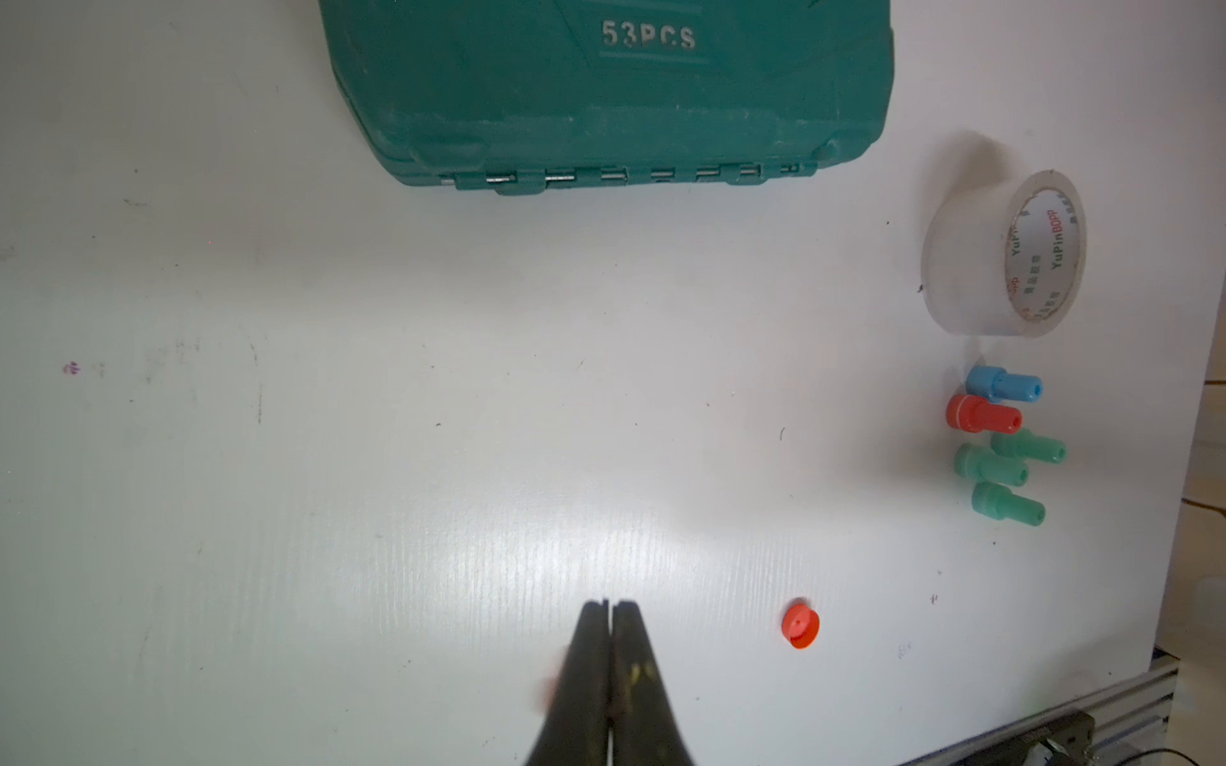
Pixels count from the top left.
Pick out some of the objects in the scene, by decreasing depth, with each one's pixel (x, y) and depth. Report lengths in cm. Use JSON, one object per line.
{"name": "green plastic nozzle", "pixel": [996, 502], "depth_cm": 33.7}
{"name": "green plastic nozzle", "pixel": [1023, 444], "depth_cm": 33.2}
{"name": "green plastic nozzle", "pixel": [975, 463], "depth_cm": 32.7}
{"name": "blue plastic nozzle", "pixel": [995, 385], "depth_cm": 31.6}
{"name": "red plastic nozzle", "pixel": [970, 413], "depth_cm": 31.5}
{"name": "red plastic cap", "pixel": [801, 623], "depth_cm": 29.5}
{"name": "clear tape roll", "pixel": [1006, 258], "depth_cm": 26.1}
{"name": "green plastic tool case", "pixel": [513, 97], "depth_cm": 14.9}

